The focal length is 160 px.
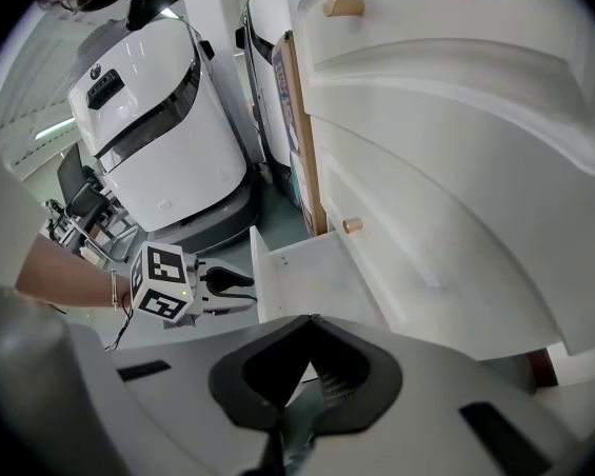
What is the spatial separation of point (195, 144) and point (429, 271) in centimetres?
71.2

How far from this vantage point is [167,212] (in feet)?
1.895

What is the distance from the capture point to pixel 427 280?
0.363ft

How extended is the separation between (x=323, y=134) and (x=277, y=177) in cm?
74.9

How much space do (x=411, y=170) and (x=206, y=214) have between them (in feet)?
2.440

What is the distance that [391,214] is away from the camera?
139mm

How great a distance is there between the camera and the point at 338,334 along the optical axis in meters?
0.075

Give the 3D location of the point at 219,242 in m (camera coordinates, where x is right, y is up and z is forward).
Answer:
(-0.373, -0.022, 0.729)

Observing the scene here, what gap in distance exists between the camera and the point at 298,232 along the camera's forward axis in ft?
2.500

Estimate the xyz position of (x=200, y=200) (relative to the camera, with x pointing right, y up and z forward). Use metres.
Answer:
(-0.402, 0.154, 0.605)

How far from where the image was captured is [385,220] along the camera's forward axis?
152mm

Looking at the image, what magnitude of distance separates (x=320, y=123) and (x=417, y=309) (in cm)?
28.9

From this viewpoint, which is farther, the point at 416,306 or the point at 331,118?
the point at 331,118

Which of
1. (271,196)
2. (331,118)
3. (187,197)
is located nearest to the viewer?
(331,118)

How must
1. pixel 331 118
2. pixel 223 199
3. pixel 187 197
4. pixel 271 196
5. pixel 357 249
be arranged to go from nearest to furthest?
pixel 331 118
pixel 357 249
pixel 187 197
pixel 223 199
pixel 271 196

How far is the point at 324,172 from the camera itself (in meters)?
0.296

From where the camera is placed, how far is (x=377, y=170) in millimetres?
136

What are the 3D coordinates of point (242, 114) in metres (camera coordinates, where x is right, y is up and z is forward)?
(-0.389, 0.848, 0.920)

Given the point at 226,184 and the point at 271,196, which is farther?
the point at 271,196

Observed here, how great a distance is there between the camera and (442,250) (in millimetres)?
87

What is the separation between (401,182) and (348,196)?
4.82 inches

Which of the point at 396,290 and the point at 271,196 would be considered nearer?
the point at 396,290

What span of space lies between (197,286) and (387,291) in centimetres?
28.4
